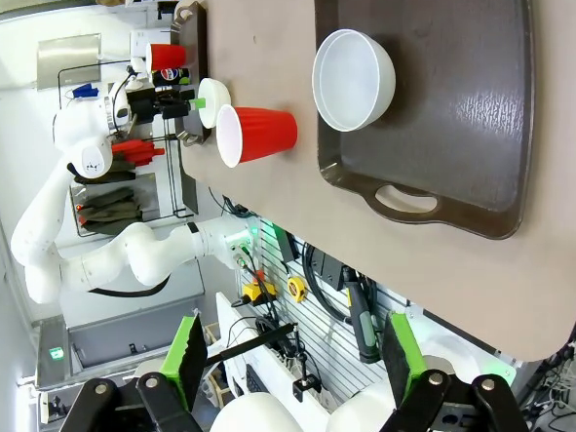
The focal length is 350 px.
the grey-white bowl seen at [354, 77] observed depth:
40.4 centimeters
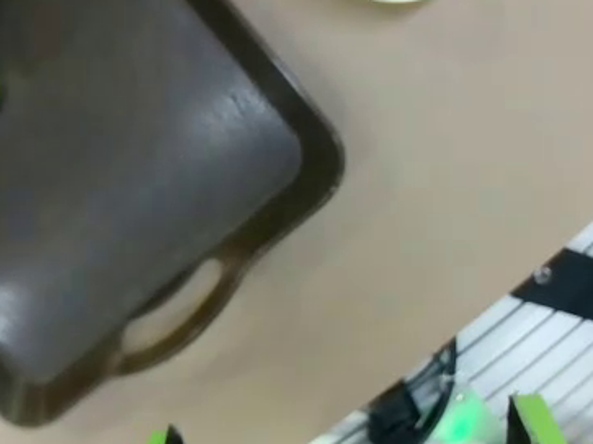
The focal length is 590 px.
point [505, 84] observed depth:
32.2 centimeters
